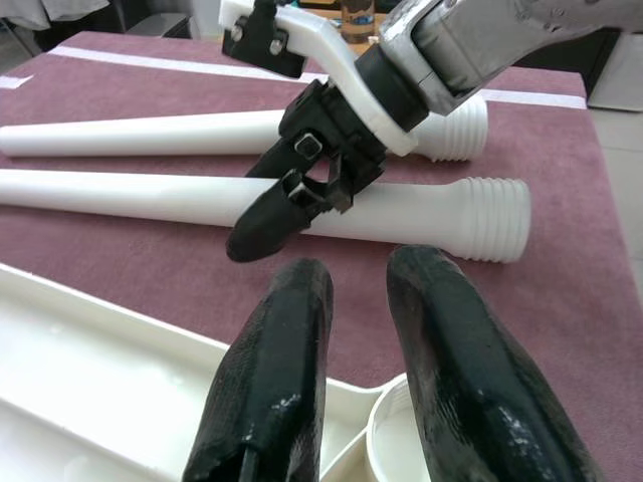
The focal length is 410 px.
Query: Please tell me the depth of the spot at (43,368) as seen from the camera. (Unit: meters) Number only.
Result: 0.235
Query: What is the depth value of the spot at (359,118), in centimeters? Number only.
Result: 21.8
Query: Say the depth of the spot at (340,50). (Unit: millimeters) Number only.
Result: 203
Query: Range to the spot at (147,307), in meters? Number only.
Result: 0.265
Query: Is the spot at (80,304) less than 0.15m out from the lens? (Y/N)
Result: N
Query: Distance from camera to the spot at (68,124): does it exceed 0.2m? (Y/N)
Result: Y
